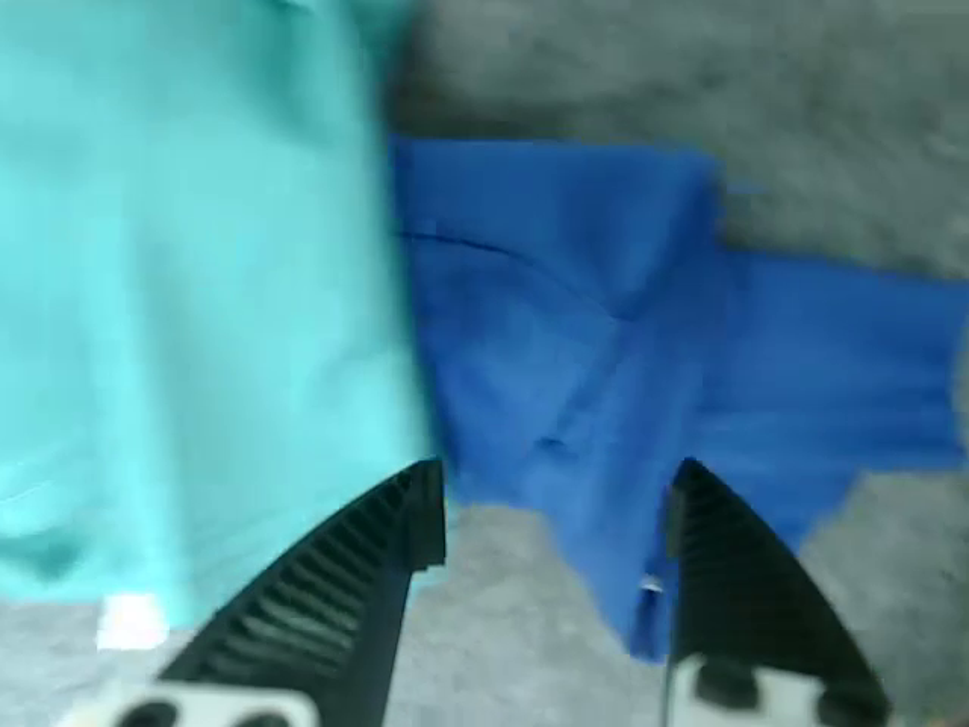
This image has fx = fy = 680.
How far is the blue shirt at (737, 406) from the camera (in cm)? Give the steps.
True span ≈ 12.3 cm
Edge pixels: (434, 395), (954, 414)
Apparent span = √((954 - 434)² + (414 - 395)²) = 520 px
Distance from the camera = focal length · true span / apparent span = 680 · 12.3 / 520 = 16.1 cm
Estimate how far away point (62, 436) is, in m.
0.139
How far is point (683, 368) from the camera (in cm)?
15.5
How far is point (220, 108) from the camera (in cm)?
12.4
